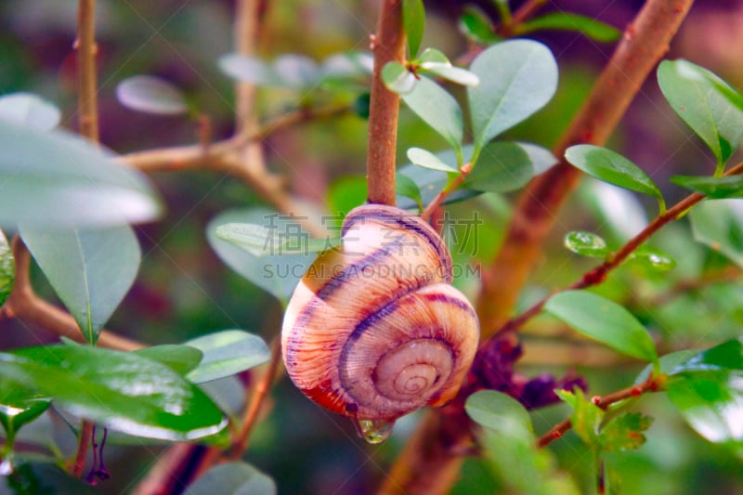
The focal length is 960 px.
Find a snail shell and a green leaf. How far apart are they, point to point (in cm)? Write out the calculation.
Snail shell: at (380, 319), depth ≈ 10.4 cm
Green leaf: at (86, 269), depth ≈ 10.8 cm
Offset across the image ≈ 3.3 cm
Depth offset = 10.8 - 10.4 = 0.4 cm
Total distance = √(offset across the image² + depth offset²) = √(3.3² + 0.4²) = 3.3 cm
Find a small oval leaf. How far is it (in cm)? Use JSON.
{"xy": [603, 322], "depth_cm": 9.6}
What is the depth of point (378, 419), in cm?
10.8
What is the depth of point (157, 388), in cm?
8.8
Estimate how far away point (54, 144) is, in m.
0.071
